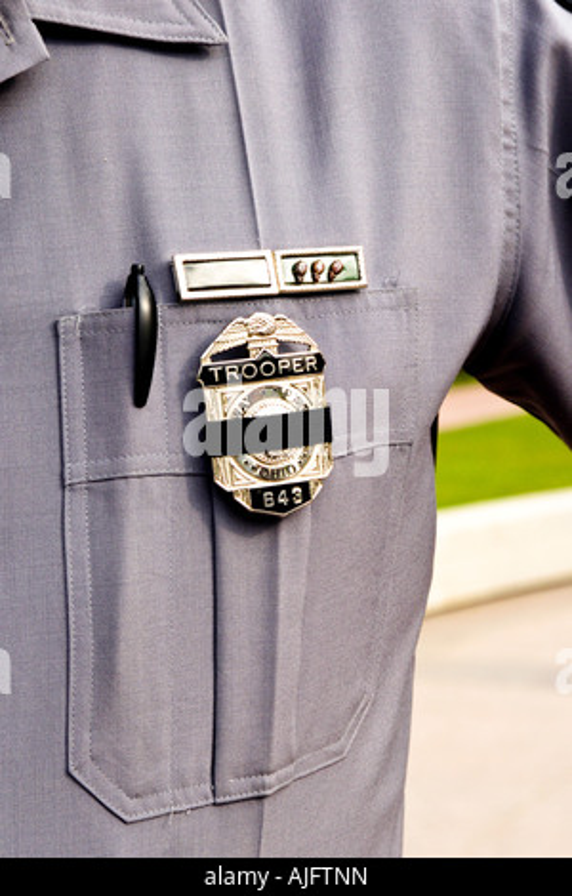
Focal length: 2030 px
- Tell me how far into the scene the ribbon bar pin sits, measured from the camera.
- 69.9 cm
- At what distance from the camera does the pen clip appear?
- 67.4 cm
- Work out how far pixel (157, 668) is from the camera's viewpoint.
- 68.6 cm
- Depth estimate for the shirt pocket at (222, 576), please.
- 69.4 cm
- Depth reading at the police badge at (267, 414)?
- 69.9 cm
